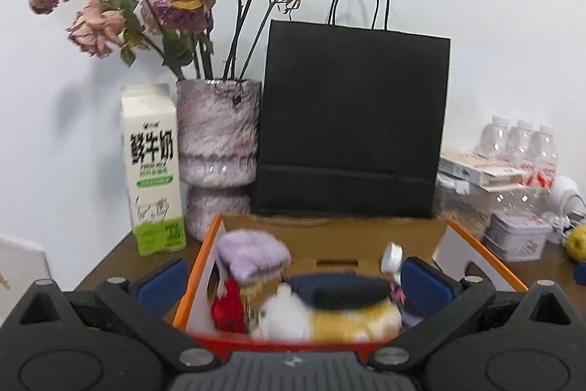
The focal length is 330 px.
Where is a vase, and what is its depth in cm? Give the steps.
Position in the image: (218, 114)
Opposite edges: (179, 160), (256, 160)
Apparent span = 256 - 179 = 77 px
Actual span ≈ 10.8 cm
Depth = focal length · actual span / apparent span = 330 · 10.8 / 77 = 46.3 cm
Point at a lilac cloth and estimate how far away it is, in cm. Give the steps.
Position in the image: (253, 255)
Opposite edges: (248, 229), (260, 281)
Apparent span = √((260 - 248)² + (281 - 229)²) = 53 px
Actual span ≈ 6.1 cm
Depth = focal length · actual span / apparent span = 330 · 6.1 / 53 = 38.0 cm
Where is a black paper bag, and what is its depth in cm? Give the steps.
Position in the image: (354, 102)
Opposite edges: (261, 115), (441, 134)
Apparent span = √((441 - 261)² + (134 - 115)²) = 181 px
Actual span ≈ 24.8 cm
Depth = focal length · actual span / apparent span = 330 · 24.8 / 181 = 45.2 cm
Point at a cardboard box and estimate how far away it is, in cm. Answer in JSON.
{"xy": [349, 243], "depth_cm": 44.3}
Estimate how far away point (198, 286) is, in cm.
27.7
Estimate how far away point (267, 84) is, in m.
0.43
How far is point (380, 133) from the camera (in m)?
0.44
